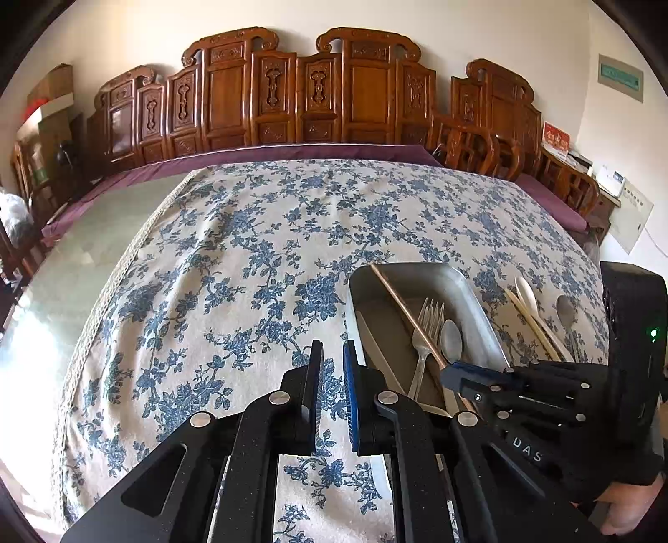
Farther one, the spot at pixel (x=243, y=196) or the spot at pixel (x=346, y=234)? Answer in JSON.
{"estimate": "spot at pixel (x=243, y=196)"}
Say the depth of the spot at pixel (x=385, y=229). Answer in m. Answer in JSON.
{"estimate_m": 0.38}
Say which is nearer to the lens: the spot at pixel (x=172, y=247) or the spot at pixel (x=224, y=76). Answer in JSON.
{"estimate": "spot at pixel (x=172, y=247)"}
